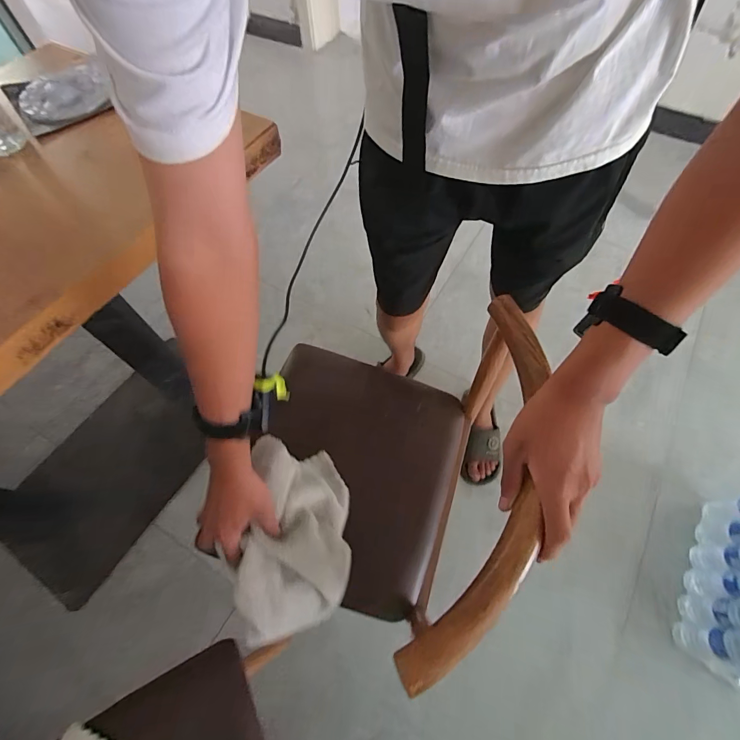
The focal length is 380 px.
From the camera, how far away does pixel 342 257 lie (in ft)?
4.192

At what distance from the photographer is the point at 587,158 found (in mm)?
443

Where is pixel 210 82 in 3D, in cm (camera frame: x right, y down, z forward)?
(-9.5, -17.1, 22.4)

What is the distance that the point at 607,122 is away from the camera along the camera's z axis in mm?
413

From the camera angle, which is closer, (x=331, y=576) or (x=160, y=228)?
(x=160, y=228)

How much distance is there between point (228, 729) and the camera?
0.479 meters

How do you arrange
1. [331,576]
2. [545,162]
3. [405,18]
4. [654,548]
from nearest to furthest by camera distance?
[405,18] < [545,162] < [331,576] < [654,548]

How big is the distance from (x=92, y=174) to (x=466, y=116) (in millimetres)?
549

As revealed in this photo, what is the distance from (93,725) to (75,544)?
1.861 ft

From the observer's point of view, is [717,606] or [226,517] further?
[717,606]

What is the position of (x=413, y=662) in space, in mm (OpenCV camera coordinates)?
(34, 230, 295)

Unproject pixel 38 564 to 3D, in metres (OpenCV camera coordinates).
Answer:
(-0.751, 0.442, 0.853)

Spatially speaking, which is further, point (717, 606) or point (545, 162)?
point (717, 606)

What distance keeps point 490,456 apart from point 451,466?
399 millimetres

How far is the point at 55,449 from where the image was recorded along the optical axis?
41.52 inches

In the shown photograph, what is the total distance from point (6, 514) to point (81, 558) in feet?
0.628

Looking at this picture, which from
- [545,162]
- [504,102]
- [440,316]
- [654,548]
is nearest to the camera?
[504,102]

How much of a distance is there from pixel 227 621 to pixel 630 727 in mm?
867

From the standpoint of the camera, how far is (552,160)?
44.6cm

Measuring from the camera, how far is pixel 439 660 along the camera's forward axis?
291 mm

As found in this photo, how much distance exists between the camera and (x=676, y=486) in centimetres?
97.3

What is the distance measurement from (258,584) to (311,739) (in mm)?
582

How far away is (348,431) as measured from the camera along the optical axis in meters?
0.669
